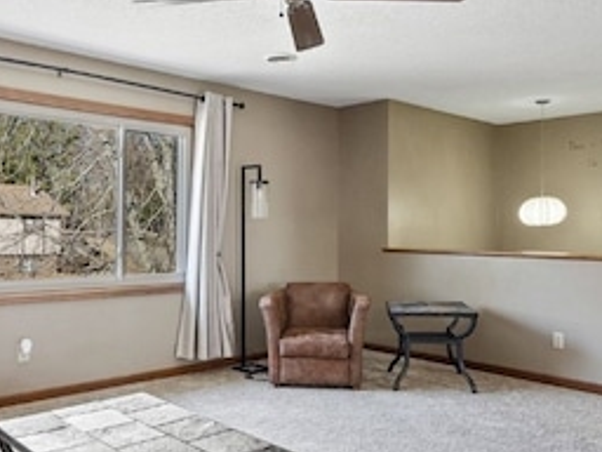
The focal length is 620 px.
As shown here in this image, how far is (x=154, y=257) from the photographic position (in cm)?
506

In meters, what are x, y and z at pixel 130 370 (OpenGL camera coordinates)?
(-1.35, -1.15, -4.73)

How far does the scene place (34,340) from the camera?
4.19m

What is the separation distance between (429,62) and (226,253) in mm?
2235

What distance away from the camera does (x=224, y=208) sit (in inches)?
207

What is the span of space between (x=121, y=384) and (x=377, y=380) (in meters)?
2.01

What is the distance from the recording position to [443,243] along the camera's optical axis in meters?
6.84

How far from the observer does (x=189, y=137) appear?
5198 mm

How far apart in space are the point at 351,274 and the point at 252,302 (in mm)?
1236

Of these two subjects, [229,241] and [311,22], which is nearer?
[311,22]

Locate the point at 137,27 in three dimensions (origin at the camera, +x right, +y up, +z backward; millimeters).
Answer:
(-1018, 1205, -3898)

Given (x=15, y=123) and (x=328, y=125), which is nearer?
(x=15, y=123)

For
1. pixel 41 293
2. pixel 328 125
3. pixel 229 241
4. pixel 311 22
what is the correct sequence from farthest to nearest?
1. pixel 328 125
2. pixel 229 241
3. pixel 41 293
4. pixel 311 22

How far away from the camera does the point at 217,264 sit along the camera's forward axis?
17.0ft

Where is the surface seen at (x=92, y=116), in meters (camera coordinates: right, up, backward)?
(-1.56, 0.79, -4.63)

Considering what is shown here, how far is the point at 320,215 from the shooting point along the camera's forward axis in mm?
6296

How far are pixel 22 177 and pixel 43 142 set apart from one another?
304 millimetres

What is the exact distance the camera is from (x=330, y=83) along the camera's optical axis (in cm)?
548

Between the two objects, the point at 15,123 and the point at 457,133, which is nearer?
the point at 15,123

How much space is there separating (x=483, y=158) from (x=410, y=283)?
229cm

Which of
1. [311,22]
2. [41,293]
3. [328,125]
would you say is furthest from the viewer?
[328,125]

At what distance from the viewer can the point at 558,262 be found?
4.89 m

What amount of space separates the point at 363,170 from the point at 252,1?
306cm
